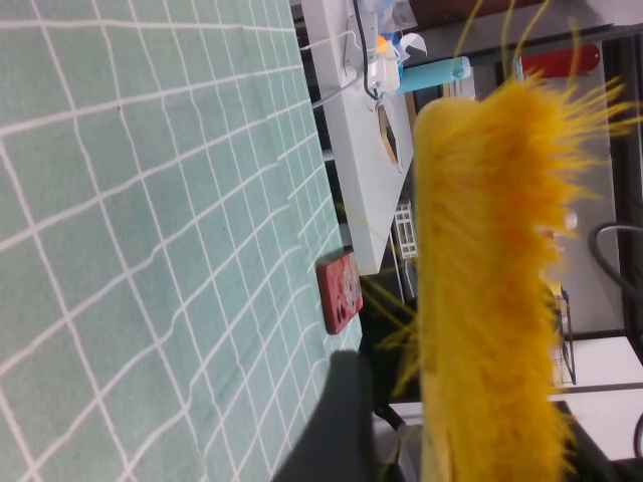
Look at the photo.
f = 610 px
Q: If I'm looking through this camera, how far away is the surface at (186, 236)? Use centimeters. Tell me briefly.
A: About 36.5 centimetres from the camera.
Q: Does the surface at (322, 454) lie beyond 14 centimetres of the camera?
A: no
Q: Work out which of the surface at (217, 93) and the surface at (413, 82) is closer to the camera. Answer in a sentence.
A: That would be the surface at (217, 93).
